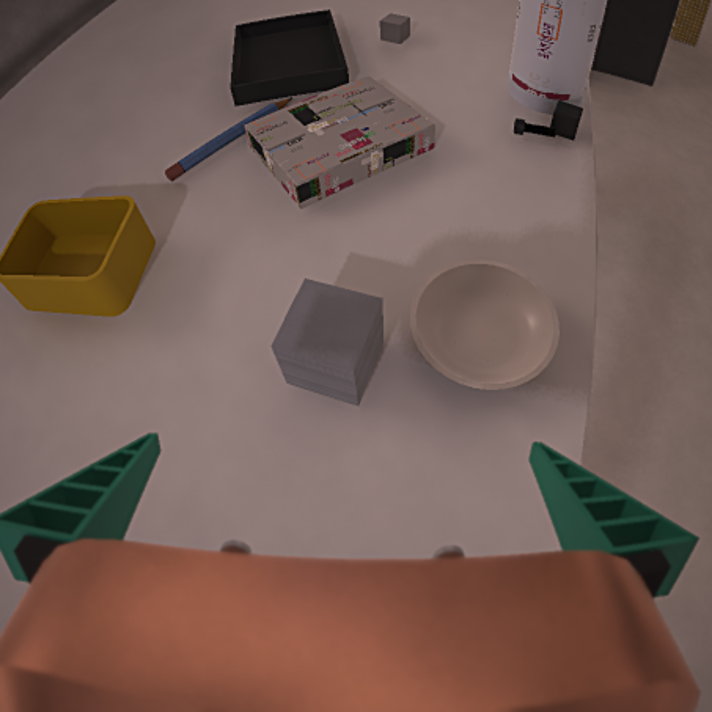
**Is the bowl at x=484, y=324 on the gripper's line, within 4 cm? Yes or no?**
No.

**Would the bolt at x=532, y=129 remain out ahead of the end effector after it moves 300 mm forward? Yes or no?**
No.

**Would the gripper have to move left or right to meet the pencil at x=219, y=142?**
left

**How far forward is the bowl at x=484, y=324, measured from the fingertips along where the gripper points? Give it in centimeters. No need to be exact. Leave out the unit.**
13

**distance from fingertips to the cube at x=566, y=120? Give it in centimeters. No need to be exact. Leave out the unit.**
32

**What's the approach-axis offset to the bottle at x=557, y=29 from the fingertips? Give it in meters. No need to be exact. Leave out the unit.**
0.24

